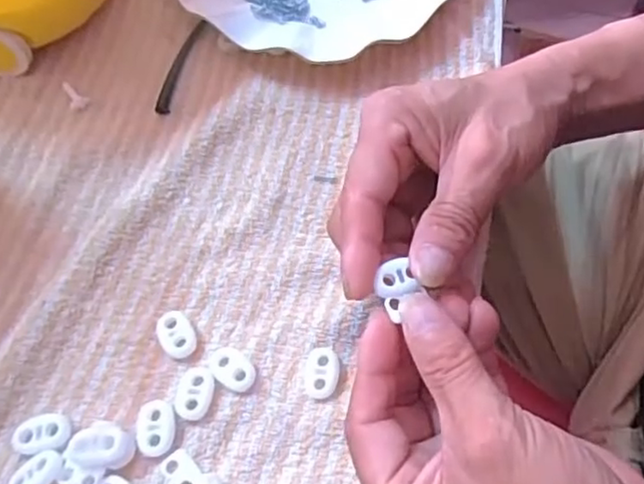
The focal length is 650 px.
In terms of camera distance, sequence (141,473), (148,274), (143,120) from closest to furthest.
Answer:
1. (141,473)
2. (148,274)
3. (143,120)

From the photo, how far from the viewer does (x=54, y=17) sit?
1.199ft

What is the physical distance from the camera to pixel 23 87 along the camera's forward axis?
38.4 centimetres

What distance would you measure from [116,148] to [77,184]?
0.027 meters

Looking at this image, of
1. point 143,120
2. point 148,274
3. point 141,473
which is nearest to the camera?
point 141,473

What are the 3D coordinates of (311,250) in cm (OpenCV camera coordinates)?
(-0.4, 0.3, 33.5)

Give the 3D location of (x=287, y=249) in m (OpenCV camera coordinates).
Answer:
(-0.016, 0.003, 0.337)

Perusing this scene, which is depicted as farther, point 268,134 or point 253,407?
point 268,134

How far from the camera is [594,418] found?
381mm

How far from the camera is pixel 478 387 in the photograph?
233mm

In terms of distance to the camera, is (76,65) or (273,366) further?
(76,65)

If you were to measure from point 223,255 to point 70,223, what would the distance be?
0.079 meters

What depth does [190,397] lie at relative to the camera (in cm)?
30.6

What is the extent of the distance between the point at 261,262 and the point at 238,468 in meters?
0.094

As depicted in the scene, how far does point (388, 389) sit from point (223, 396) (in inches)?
3.46

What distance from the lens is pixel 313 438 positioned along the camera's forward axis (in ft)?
0.982

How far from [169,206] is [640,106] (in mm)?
250

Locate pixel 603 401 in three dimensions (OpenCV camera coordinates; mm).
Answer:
(169, 95, 380)

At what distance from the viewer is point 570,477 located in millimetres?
214

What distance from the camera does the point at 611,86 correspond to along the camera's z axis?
30.1 centimetres

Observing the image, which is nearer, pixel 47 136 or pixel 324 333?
pixel 324 333

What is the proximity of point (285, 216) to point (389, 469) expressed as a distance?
0.473ft

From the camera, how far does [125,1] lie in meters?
0.407
